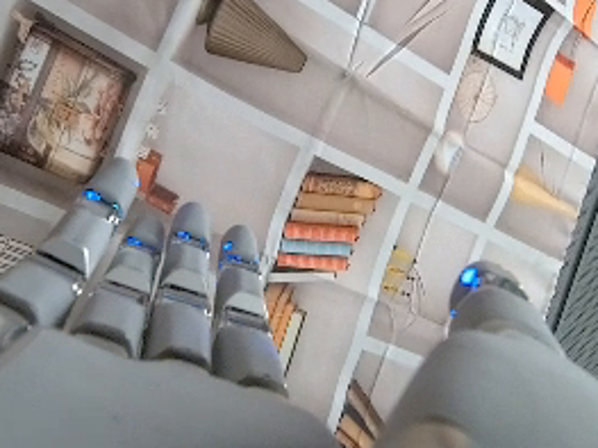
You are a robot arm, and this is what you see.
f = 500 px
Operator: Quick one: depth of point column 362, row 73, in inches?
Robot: 25.5 inches
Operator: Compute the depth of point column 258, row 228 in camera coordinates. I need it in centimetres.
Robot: 61.8 centimetres
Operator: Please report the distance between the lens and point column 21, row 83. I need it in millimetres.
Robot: 507 millimetres
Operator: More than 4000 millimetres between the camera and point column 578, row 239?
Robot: no
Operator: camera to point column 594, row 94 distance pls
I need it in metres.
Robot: 0.796 metres
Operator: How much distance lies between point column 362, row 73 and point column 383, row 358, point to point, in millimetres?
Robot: 346 millimetres
